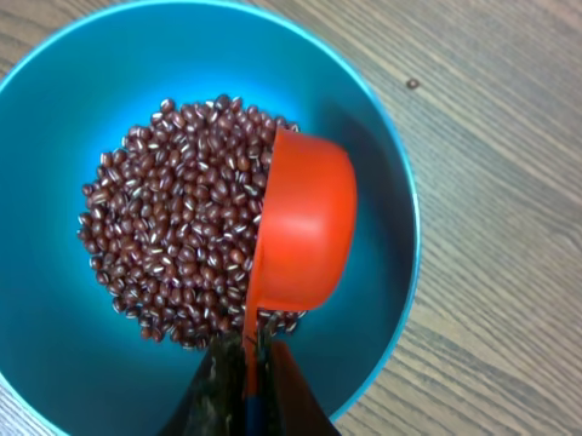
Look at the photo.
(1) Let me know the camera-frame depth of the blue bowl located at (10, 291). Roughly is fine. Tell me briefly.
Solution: Estimated at 15 cm.
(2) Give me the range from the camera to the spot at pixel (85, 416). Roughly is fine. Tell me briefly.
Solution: Roughly 14 cm from the viewpoint.
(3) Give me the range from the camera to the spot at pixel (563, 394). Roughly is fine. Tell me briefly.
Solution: About 24 cm from the camera.
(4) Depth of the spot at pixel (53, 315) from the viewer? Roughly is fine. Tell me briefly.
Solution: The depth is 16 cm.
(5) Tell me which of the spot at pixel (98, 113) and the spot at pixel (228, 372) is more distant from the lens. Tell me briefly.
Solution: The spot at pixel (98, 113) sits farther back.
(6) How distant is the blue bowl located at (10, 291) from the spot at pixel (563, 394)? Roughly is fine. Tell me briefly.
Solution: It comes to 30 cm.
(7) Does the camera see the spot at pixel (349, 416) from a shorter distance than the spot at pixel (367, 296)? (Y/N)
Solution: N
